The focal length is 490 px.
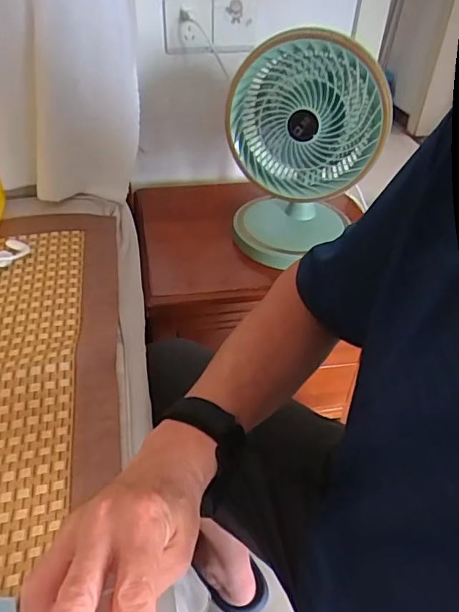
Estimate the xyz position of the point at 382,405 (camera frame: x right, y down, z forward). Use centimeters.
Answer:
(10.4, 6.7, 33.4)

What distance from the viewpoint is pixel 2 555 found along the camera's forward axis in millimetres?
392

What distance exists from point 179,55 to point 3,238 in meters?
0.478

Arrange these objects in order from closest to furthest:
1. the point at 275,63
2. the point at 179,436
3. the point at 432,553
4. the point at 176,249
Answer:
the point at 432,553 → the point at 179,436 → the point at 275,63 → the point at 176,249

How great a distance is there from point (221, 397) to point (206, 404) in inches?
0.51

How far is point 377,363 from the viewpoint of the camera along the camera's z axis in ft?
1.165

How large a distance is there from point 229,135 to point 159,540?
22.18 inches

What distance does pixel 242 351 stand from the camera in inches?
17.45

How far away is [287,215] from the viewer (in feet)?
2.917

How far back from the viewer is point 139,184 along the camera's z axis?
1.027 meters

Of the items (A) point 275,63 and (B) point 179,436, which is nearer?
(B) point 179,436

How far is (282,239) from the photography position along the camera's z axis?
90.4 centimetres

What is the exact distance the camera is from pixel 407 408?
1.001ft

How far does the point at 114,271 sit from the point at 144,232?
0.237m

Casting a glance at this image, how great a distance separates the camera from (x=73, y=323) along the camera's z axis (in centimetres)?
58.1

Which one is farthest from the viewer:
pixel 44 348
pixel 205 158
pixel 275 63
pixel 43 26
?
pixel 205 158

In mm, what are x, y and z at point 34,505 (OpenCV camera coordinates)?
(-168, 172, 424)

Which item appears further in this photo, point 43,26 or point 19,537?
point 43,26

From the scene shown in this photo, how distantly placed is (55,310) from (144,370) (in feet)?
0.444

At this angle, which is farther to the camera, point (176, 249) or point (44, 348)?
point (176, 249)

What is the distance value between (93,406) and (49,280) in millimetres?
209

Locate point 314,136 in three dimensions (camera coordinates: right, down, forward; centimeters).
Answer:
(11.7, -23.4, 67.8)

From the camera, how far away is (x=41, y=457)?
1.497ft
